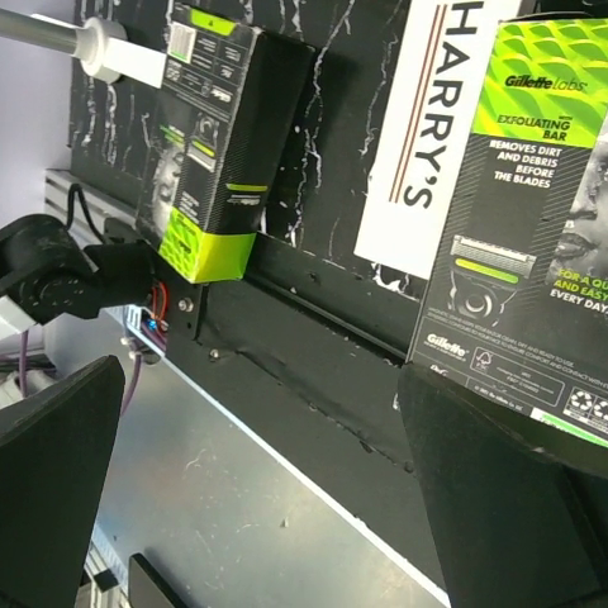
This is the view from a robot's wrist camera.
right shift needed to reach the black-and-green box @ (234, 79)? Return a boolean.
false

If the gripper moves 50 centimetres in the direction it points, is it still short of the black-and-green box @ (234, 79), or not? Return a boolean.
false

